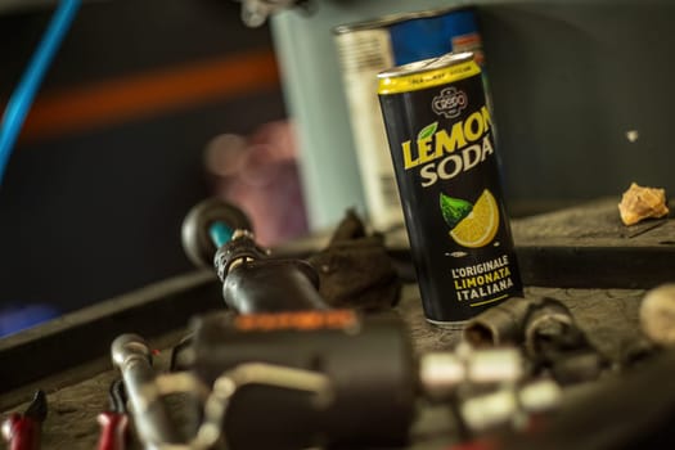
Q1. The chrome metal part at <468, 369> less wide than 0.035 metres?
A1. yes

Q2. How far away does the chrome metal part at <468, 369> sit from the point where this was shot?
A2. 0.650 metres

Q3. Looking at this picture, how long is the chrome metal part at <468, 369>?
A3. 0.048 metres

